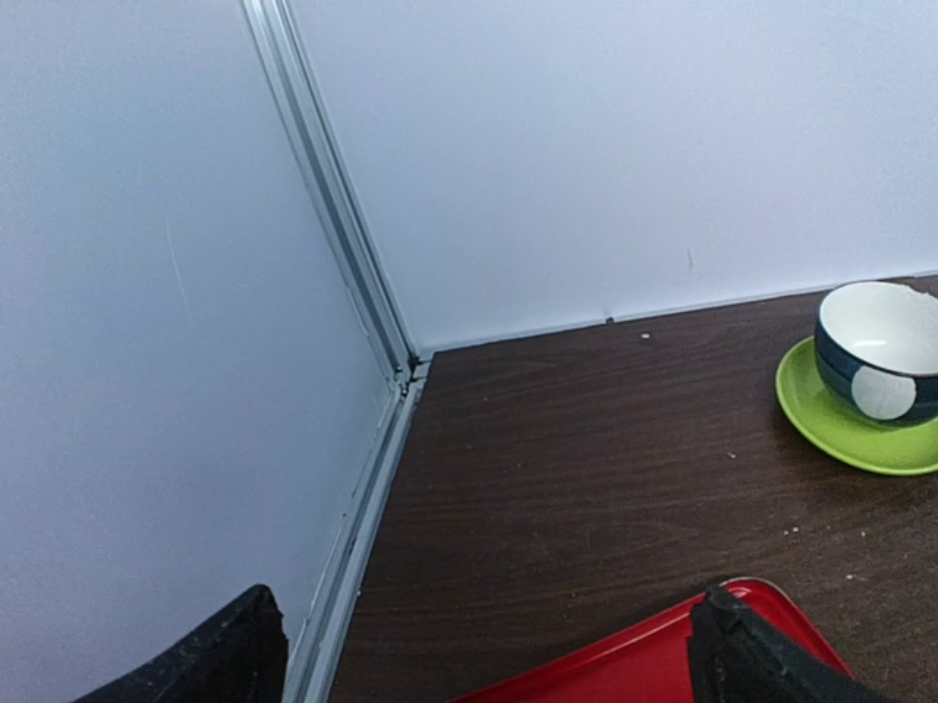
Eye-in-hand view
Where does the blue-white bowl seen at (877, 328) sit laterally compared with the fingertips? Right 11.0 inches
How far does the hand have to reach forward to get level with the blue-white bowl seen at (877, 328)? About 7.9 inches
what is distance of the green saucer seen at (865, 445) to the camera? About 9.4 inches
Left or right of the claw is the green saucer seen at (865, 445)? Right
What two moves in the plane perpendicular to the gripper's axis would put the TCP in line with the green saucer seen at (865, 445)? Right 9.3 inches, down 2.2 inches
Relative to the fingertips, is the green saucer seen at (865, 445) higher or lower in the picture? Higher
